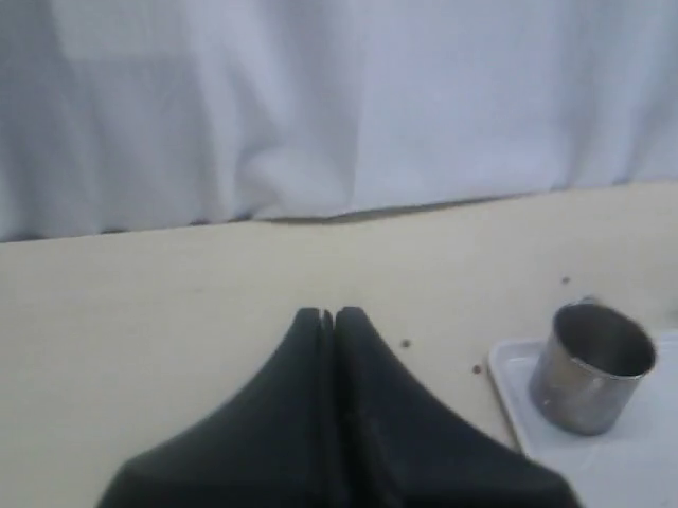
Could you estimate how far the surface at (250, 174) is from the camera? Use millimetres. The distance between the lens and the surface at (250, 174) is 627mm.
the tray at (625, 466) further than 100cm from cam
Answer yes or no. no
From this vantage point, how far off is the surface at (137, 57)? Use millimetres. Looking through the camera, the surface at (137, 57) is about 528mm away.
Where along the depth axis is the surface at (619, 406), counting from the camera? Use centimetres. The surface at (619, 406) sits 42.1cm from the camera.
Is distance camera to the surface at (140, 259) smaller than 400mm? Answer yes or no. no
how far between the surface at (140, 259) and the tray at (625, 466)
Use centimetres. As the crow flies, the surface at (140, 259) to the tray at (625, 466) is 52.0cm.
